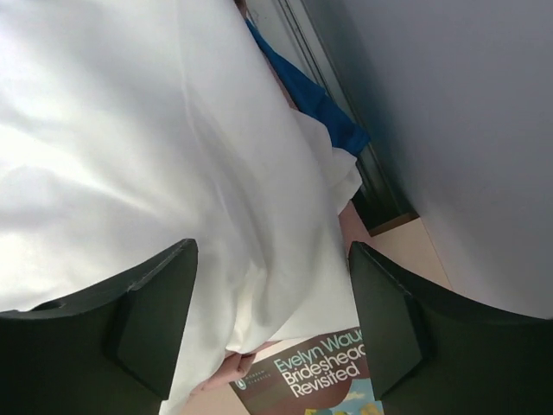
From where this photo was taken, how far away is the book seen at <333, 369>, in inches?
approx. 8.5 in
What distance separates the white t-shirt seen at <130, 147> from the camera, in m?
approx. 0.144 m
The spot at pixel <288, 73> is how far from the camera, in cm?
approx. 20.4 cm
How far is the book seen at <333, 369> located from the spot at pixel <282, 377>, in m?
approx. 0.036 m
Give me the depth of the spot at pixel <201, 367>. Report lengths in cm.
approx. 16.3 cm
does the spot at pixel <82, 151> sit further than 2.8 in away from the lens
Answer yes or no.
yes
